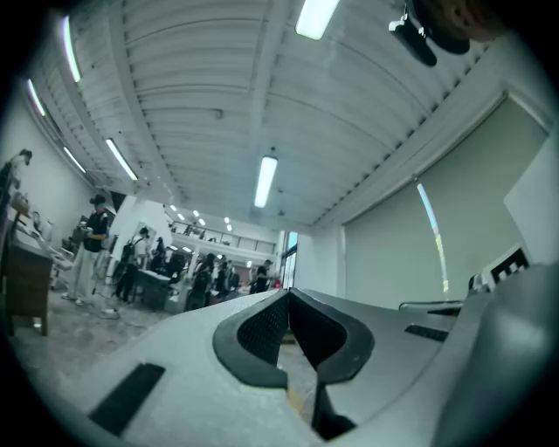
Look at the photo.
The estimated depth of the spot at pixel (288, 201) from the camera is 2.86 m.
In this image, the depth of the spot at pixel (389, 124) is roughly 1.11 m.
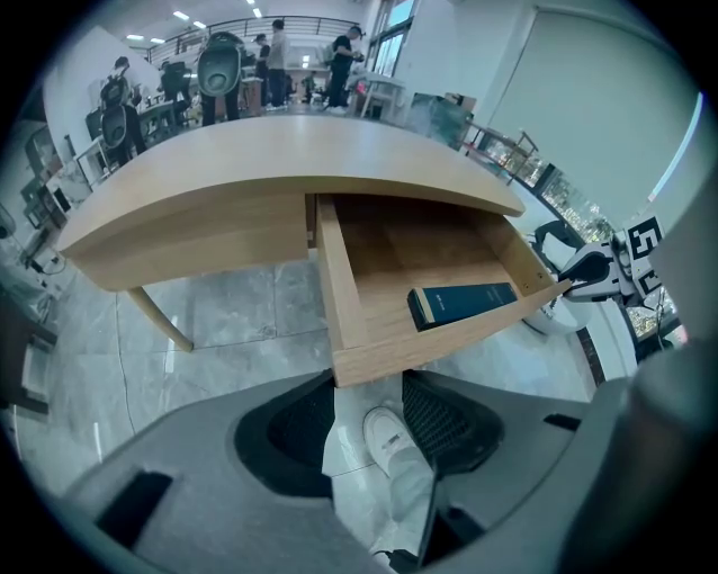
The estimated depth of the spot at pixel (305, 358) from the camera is 0.45 m.
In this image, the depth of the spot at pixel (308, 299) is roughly 0.55 m.
